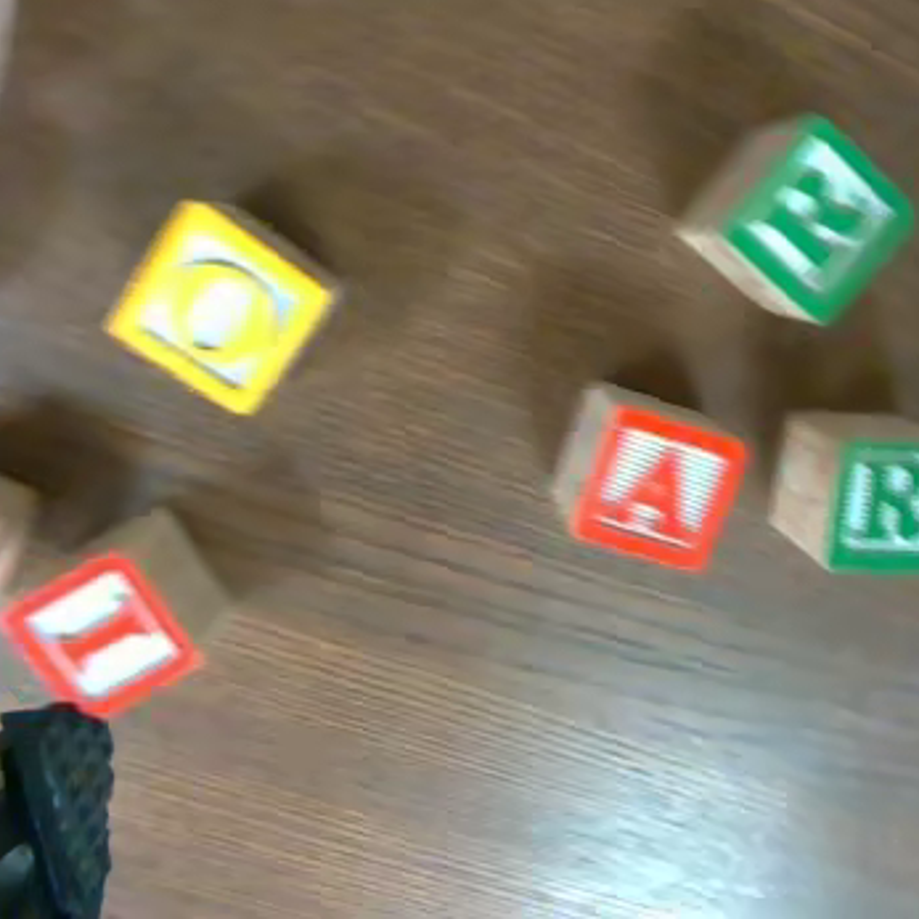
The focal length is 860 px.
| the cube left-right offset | 2.6 cm right. |
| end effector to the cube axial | 8.8 cm. |
